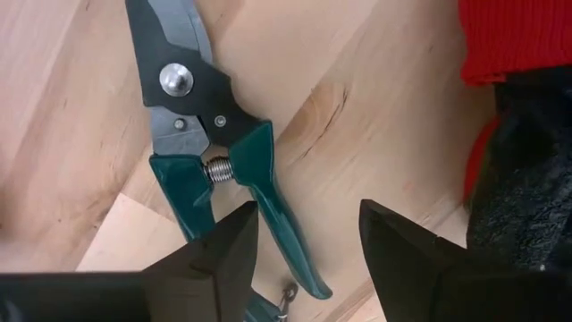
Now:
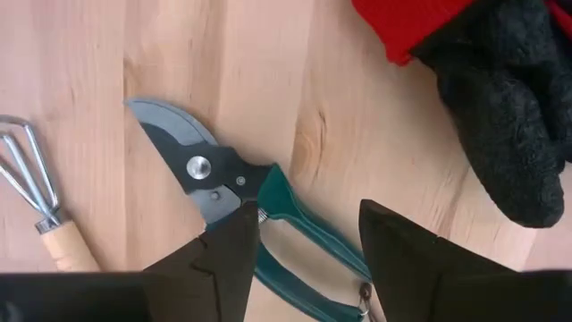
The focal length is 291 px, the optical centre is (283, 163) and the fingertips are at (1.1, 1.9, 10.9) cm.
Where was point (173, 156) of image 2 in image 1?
[149, 48]
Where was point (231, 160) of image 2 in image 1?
[220, 93]
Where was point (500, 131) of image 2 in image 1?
[527, 204]
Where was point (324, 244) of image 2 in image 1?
[278, 234]
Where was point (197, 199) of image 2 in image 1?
[156, 117]
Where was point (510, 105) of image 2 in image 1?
[561, 184]
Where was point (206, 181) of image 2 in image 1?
[178, 101]
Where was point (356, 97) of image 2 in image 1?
[390, 93]
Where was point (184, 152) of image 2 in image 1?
[166, 51]
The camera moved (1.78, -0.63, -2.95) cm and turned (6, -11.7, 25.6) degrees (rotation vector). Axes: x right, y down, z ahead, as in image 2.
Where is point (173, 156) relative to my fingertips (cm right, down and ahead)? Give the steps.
In image 1: (149, 48)
Lens distortion: small
With the camera's turn undone = (149, 48) rotated by (-6, 11.7, -25.6) degrees = (191, 138)
Disparity in x = 191 - 173 = 18 px
Pixels from centre = 191 - 283 = -92 px
Depth = (focal length * move right - pixels from centre * move ahead) / disparity = (291 * 1.78 - (-92) * (-2.95)) / 18 = (517.98 - 271.4) / 18 = 246.58 / 18 = 13.7 cm
Right of the camera = (x - centre x) * depth / focal length = (173 - 283) * 13.7 / 291 = -5.2 cm
Down from the camera = (y - centre y) * depth / focal length = (156 - 163) * 13.7 / 291 = -0.3 cm
Offset = (right, down, depth) - fingertips = (-5.2, -0.3, 13.7) - (1.1, 1.9, 10.9) = (-6.3, -2.2, 2.8) cm
Would the fingertips close on that exact spot? no
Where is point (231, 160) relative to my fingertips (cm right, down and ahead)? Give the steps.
In image 1: (220, 93)
Lens distortion: small
With the camera's turn undone = (220, 93) rotated by (-6, 11.7, -25.6) degrees = (263, 145)
Disparity in x = 263 - 231 = 32 px
Pixels from centre = 263 - 283 = -20 px
Depth = (focal length * move right - pixels from centre * move ahead) / disparity = (291 * 1.78 - (-20) * (-2.95)) / 32 = (517.98 - 59) / 32 = 458.98 / 32 = 14.3 cm
Right of the camera = (x - centre x) * depth / focal length = (231 - 283) * 14.3 / 291 = -2.6 cm
Down from the camera = (y - centre y) * depth / focal length = (160 - 163) * 14.3 / 291 = -0.1 cm
Offset = (right, down, depth) - fingertips = (-2.6, -0.1, 14.3) - (1.1, 1.9, 10.9) = (-3.7, -2.0, 3.4) cm
Would the fingertips close on that exact spot? no
